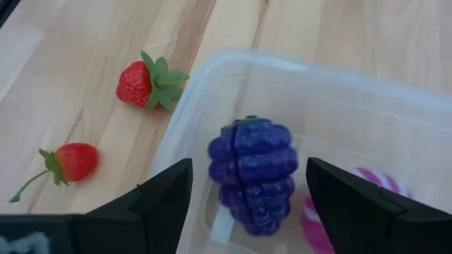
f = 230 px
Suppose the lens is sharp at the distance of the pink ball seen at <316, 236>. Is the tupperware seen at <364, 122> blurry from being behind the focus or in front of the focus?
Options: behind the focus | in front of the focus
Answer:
behind the focus
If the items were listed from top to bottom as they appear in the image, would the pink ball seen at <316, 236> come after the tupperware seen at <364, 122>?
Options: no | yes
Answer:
yes
